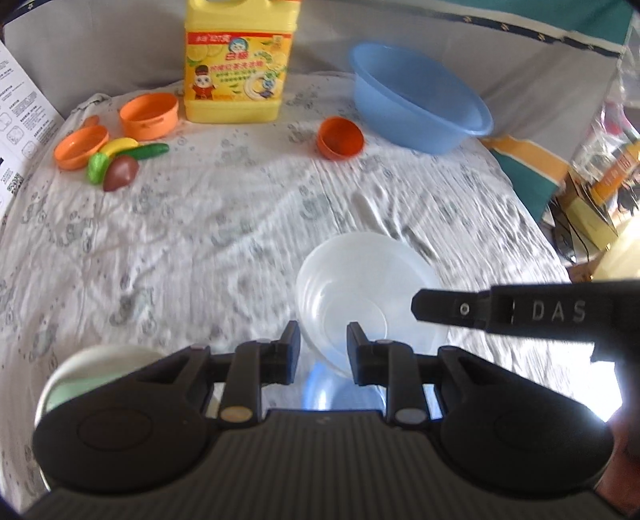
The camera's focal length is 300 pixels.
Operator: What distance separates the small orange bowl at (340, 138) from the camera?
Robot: About 15.4 inches.
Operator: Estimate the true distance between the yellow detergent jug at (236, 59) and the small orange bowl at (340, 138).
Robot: About 7.2 inches.
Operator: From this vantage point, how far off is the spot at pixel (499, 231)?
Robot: About 15.5 inches.
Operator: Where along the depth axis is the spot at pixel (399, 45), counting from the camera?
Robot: About 18.5 inches.
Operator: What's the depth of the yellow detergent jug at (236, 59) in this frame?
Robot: About 12.4 inches.
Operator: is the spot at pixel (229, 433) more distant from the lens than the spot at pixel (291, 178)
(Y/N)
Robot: N.
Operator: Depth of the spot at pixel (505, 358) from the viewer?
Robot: About 10.7 inches.
